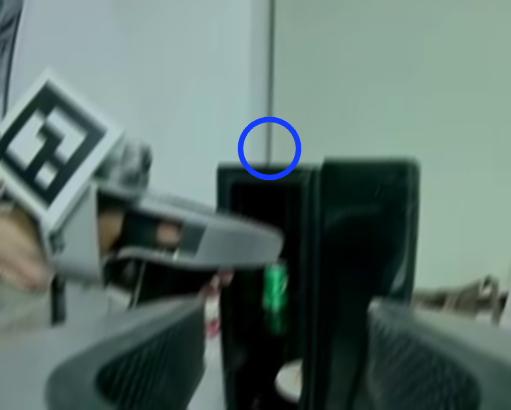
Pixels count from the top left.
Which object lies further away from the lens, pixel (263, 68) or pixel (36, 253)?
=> pixel (263, 68)
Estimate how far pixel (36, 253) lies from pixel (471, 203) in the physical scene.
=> 1277 millimeters
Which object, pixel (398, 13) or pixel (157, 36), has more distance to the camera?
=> pixel (157, 36)
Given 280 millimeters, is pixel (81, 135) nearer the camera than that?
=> yep
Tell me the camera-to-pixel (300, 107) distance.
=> 1157 millimeters
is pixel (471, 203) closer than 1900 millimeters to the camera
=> yep
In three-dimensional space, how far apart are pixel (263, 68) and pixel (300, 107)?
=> 241 millimeters
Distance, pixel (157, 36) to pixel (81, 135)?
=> 1407 millimeters
